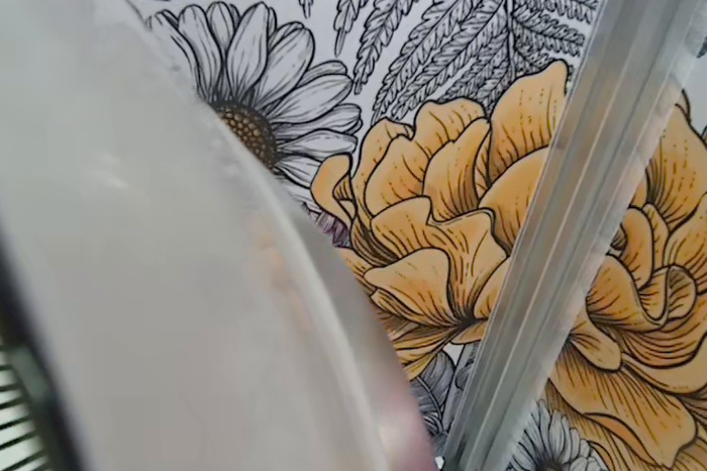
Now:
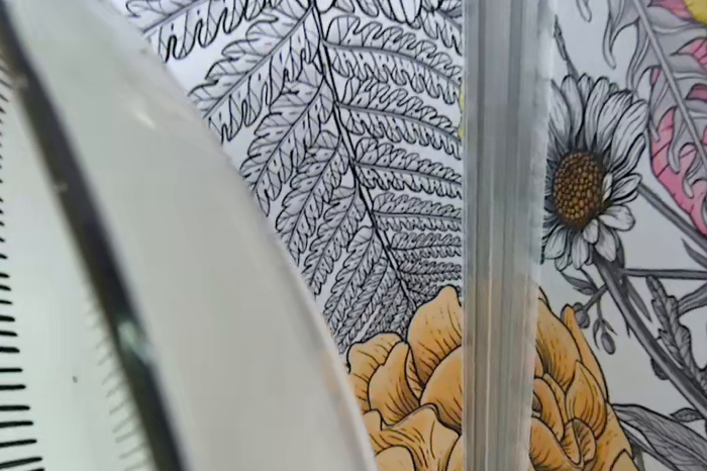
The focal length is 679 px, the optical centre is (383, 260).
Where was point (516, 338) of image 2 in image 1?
[621, 154]
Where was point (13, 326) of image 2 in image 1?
out of view
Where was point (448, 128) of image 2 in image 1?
out of view
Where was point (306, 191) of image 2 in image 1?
out of view
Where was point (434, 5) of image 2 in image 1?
out of view
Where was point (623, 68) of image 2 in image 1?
out of view
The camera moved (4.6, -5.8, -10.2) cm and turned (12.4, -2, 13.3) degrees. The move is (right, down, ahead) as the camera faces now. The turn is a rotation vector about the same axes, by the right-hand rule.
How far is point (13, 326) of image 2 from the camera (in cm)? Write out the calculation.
Same point in image 1: out of view, so can't triangulate
Estimated depth ≈ 18.0 cm
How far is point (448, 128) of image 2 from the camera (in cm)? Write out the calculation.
Same point in image 1: out of view, so can't triangulate
Estimated depth ≈ 43.1 cm
